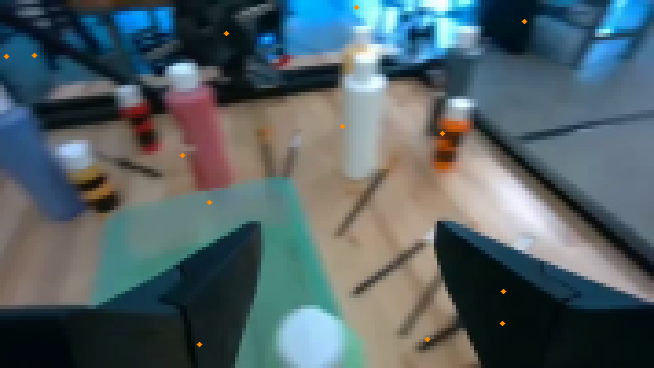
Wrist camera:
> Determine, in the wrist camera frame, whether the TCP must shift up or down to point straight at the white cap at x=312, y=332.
down
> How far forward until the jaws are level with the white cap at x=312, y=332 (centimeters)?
1.2 cm
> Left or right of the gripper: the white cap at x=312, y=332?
left
